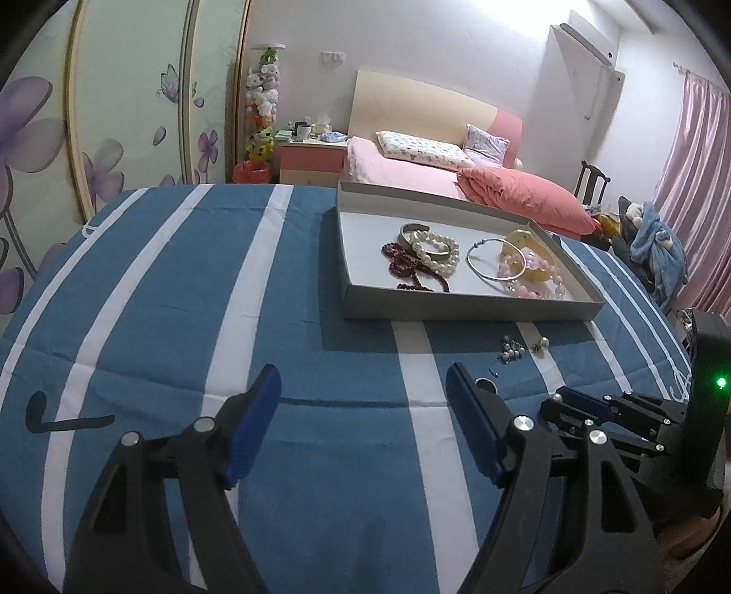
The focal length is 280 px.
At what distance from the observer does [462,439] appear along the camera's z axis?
0.518ft

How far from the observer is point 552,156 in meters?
2.088

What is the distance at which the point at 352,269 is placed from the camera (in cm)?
26.4

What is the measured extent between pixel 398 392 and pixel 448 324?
0.084 metres

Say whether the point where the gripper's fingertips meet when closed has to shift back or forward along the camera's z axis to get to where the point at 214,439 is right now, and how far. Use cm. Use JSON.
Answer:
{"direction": "back", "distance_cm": 6.6}

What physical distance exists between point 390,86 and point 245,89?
106.5 cm

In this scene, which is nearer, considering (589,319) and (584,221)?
(589,319)

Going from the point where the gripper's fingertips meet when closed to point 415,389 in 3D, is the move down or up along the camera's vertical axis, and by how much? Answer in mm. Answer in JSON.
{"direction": "down", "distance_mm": 27}

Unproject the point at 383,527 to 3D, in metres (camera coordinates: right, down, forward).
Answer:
(0.010, 0.122, 0.112)

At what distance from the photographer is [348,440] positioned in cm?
14.9

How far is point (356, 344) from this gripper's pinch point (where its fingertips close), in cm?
7.1

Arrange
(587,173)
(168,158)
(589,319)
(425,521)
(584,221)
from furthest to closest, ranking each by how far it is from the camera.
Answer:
(587,173)
(584,221)
(168,158)
(589,319)
(425,521)

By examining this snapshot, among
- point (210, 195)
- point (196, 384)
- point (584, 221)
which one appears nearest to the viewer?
point (196, 384)

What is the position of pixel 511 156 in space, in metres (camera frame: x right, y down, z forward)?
(1.301, -1.256, 2.013)

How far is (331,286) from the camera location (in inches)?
9.55

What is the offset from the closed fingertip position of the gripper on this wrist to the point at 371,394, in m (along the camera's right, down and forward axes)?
(0.005, 0.027, 0.044)

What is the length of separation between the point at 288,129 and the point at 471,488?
2.230 metres

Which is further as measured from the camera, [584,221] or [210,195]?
[584,221]

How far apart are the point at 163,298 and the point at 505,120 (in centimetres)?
261.5

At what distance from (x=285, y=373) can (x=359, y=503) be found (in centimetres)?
9.4

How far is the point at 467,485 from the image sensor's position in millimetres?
135

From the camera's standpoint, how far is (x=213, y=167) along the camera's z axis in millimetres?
1497

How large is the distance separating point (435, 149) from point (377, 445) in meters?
1.987

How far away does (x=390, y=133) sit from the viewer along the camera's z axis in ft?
5.992

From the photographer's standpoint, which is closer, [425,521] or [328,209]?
[425,521]

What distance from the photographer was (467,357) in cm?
21.0

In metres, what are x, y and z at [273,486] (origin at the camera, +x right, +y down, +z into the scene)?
(-0.049, 0.100, 0.120)
